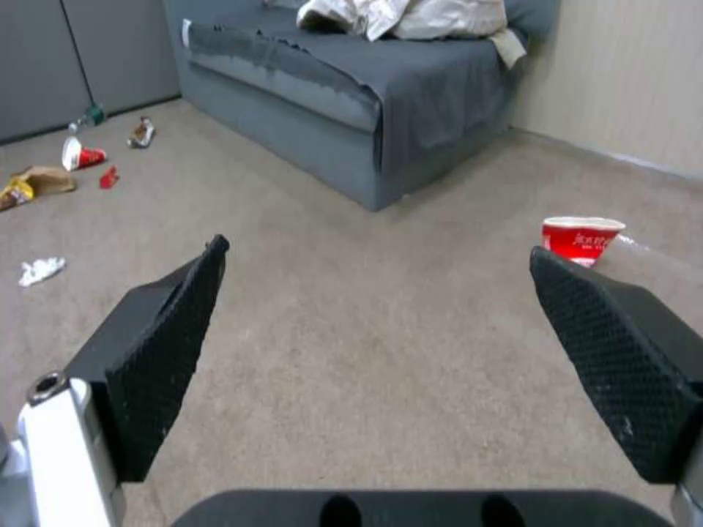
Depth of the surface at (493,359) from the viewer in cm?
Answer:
61.7 cm.
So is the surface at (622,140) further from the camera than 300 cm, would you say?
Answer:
No.
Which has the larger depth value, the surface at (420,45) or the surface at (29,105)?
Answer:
The surface at (29,105).
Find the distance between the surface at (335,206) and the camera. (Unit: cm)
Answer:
101.2 cm.
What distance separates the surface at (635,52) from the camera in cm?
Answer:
105.0 cm.
